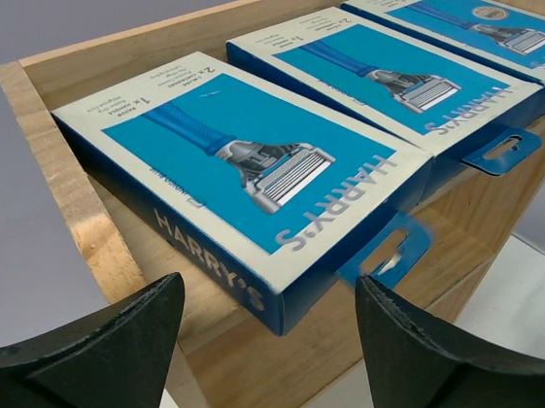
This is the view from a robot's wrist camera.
[request] How far would the fingers have to move in a straight line to touch the box located at (268, 185)? Roughly is fine. Write numbers in words.
[reply] Five centimetres.
